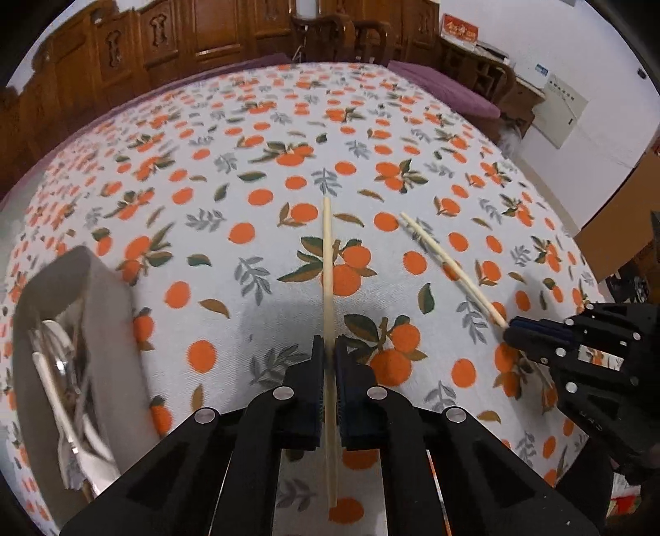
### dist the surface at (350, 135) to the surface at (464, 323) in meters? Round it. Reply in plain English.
From the surface at (350, 135) to the surface at (464, 323) it is 0.24 m.

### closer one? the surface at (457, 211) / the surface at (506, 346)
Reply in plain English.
Between the surface at (457, 211) and the surface at (506, 346), the one more in the foreground is the surface at (506, 346).

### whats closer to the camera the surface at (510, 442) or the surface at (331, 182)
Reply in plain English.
Of the two, the surface at (510, 442) and the surface at (331, 182), the one nearest the camera is the surface at (510, 442).

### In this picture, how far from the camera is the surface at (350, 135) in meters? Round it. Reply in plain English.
By my estimate, the surface at (350, 135) is 0.26 m from the camera.

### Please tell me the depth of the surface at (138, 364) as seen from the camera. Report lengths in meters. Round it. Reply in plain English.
The surface at (138, 364) sits 0.13 m from the camera.

